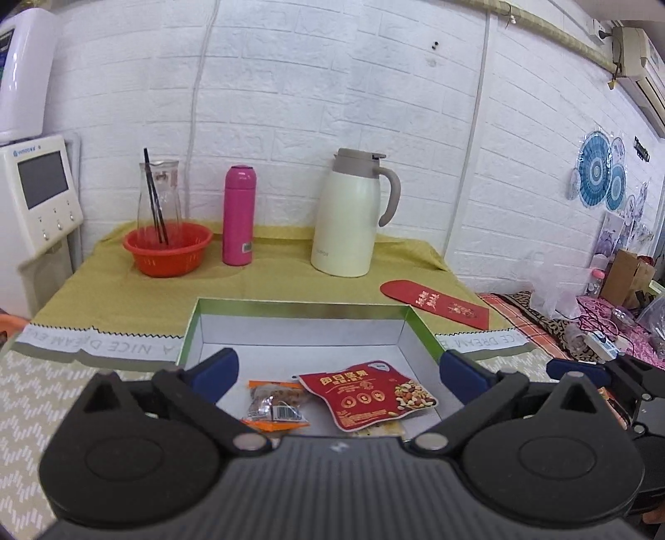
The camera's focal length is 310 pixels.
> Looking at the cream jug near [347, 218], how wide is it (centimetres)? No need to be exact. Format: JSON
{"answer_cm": 14}
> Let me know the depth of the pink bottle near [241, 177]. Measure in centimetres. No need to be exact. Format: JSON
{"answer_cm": 54}
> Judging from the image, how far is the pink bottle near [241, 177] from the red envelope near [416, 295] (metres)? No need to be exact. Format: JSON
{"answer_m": 0.41}
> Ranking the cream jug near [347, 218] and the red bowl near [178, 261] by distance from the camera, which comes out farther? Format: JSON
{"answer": "cream jug"}
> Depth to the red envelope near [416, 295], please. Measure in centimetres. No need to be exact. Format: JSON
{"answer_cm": 60}
